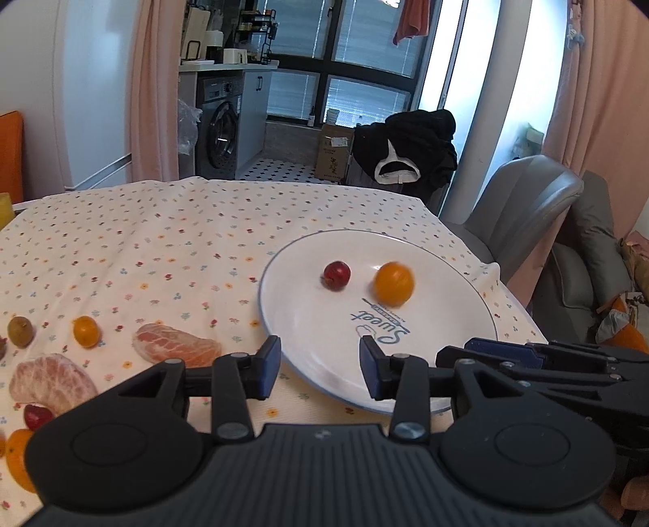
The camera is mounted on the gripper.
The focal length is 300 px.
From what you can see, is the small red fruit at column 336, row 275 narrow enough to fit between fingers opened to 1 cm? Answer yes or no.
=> No.
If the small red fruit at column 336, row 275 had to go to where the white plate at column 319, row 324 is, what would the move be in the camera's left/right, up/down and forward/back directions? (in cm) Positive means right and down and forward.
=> -1.6, 4.0, -2.6
